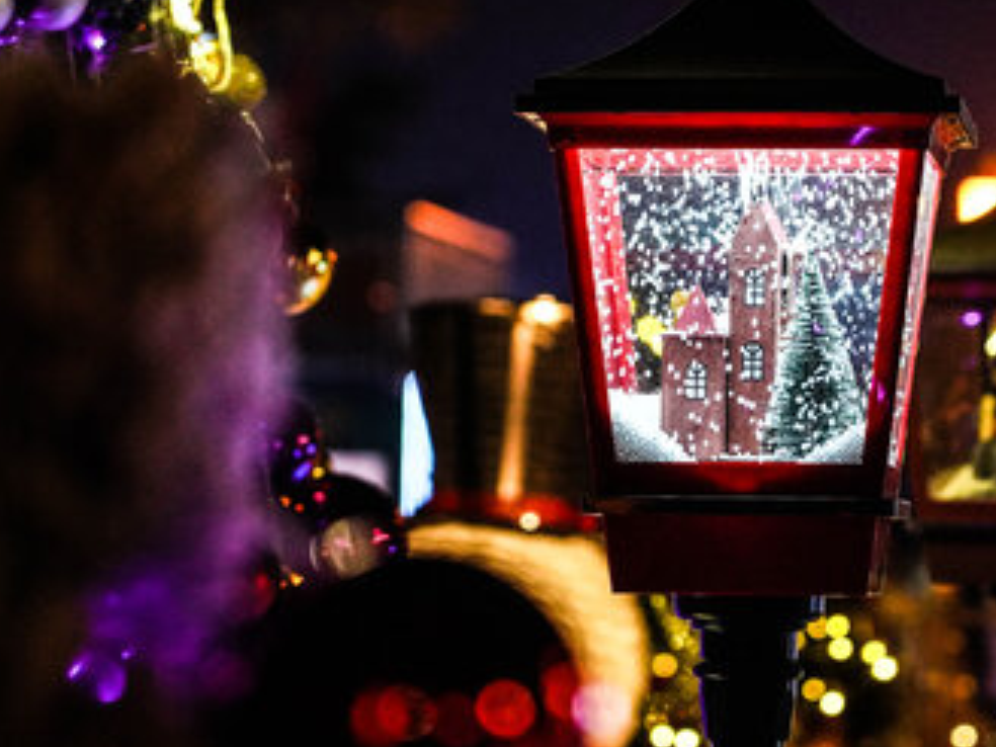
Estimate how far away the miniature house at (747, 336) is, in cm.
313.5
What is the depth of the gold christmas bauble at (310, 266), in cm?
553.9
